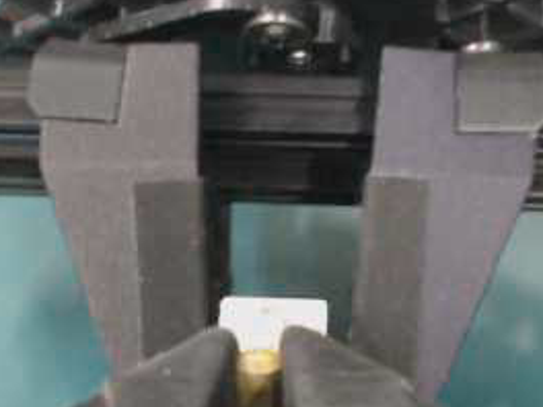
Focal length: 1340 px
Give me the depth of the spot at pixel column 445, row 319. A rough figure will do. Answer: 20 centimeters
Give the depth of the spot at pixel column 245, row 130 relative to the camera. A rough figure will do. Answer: 21 centimeters
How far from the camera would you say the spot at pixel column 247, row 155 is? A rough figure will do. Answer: 22 centimeters
